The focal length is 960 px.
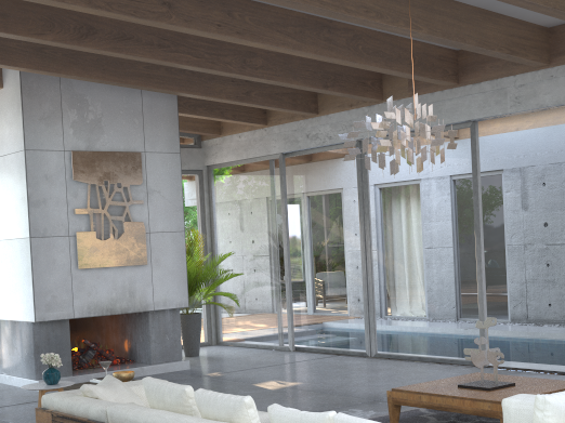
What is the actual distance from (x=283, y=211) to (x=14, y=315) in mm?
4039

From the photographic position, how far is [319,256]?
1282cm

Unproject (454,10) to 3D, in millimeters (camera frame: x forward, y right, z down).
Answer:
(8924, 1560, -1826)

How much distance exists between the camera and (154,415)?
560 centimetres

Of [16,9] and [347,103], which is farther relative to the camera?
[347,103]

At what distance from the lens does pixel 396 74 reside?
10214 mm

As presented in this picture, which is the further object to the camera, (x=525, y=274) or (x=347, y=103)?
(x=525, y=274)

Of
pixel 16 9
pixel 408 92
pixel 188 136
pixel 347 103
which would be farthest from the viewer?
pixel 188 136

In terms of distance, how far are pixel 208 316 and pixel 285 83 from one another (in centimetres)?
500

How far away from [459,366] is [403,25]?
168 inches

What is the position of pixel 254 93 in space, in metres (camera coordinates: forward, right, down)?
(11.90, -0.34, -1.44)

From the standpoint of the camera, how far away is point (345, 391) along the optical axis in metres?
9.45

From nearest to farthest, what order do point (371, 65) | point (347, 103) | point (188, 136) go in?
point (371, 65) → point (347, 103) → point (188, 136)

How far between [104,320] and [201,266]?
1496mm

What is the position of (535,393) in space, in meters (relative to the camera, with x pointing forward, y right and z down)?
(6.72, 1.77, 1.28)

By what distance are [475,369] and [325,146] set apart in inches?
144

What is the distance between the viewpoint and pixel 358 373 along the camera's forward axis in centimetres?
1063

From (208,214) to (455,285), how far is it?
4.84 meters

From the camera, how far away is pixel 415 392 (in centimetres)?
706

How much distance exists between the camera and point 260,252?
13687 millimetres

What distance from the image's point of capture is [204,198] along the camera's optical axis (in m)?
14.6

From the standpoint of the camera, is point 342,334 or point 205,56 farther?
point 342,334

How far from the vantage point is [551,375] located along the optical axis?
9.77 metres
